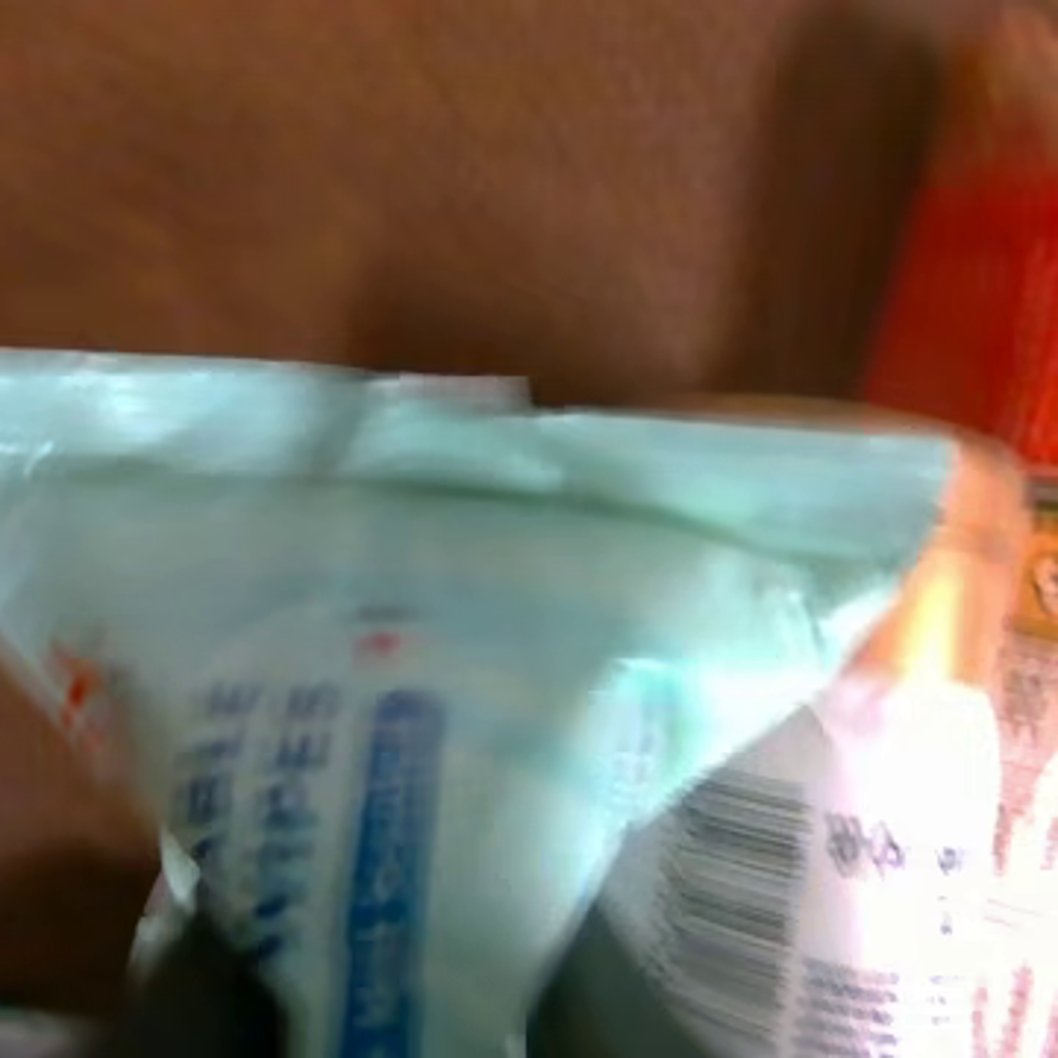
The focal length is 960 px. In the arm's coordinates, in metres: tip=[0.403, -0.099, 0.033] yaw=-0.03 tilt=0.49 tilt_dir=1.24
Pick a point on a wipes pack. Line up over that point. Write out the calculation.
Wipes pack: at (401, 648)
Where the gripper would land: (392, 868)
Error right in the image ≈ -0.002 m
Error up in the image ≈ 0.024 m
Image right, in the arm's axes = (cos(yaw), sin(yaw)) = (cos(-0.03), sin(-0.03)) = (1.000, -0.030)
Image up, in the arm's axes = (-sin(yaw), cos(yaw)) = (0.030, 1.000)
Move = error right × image right + error up × image up = -0.002 × (1.000, -0.030) + 0.024 × (0.030, 1.000) = (-0.001, 0.024) m
Goal = tip + move = (0.403, -0.099) + (-0.001, 0.024) = (0.402, -0.075) m
Distance to move = √((-0.001)² + 0.024²) = 0.024 m
Lined up before the move (within 0.02 m)? 0.024 ≥ 0.02, so no
